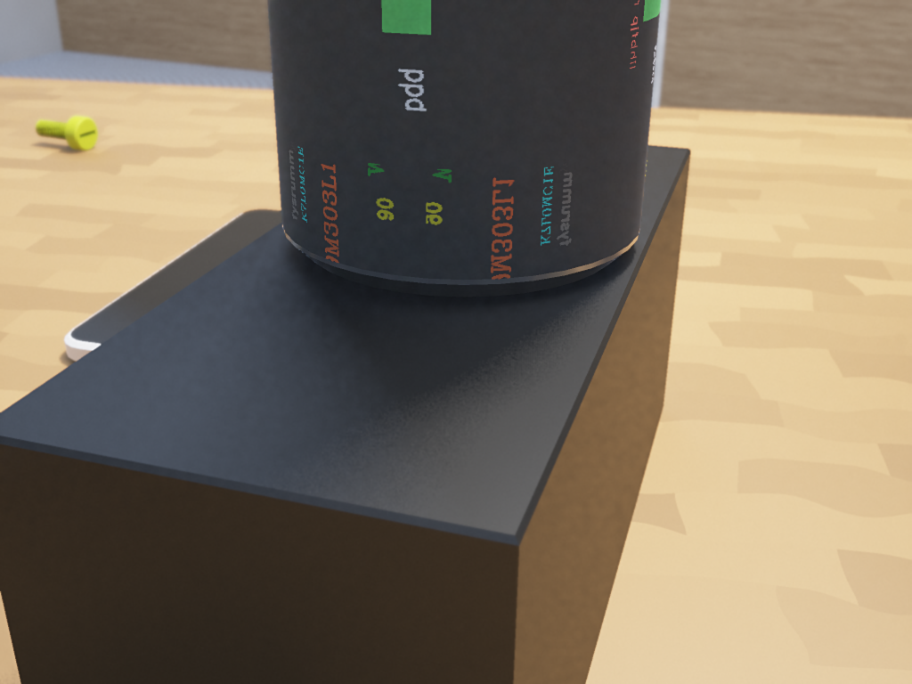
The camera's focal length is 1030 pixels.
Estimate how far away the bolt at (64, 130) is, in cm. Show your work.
Physical size ≈ 3.7 cm
Edge pixels: (35, 127), (97, 135)
Size in the image = √((97 - 35)² + (135 - 127)²) = 63 px
Depth = focal length · physical size / size in the image = 1030 · 3.7 / 63 = 60.5 cm
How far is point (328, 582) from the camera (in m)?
0.133
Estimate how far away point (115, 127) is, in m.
0.645
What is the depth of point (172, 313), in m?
0.180
